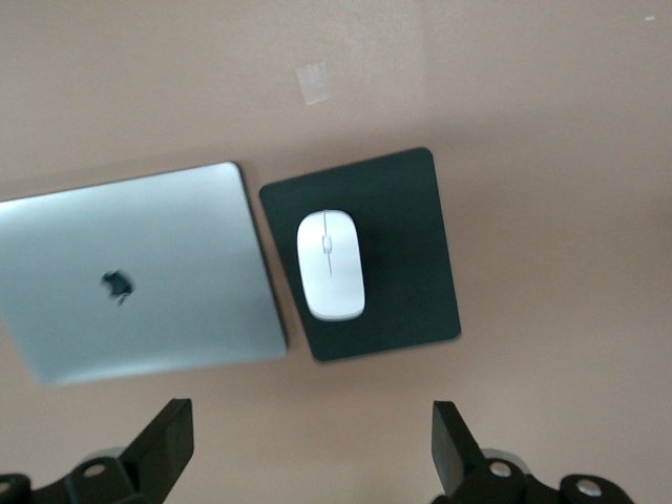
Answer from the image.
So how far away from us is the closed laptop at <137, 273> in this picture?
approx. 16.0 inches

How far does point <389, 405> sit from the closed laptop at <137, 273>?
approx. 12.2 inches

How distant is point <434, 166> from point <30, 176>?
approx. 14.8 inches

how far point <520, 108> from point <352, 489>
approx. 19.2 inches

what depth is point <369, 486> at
approx. 20.6 inches

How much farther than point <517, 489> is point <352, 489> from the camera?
approx. 17.0 inches

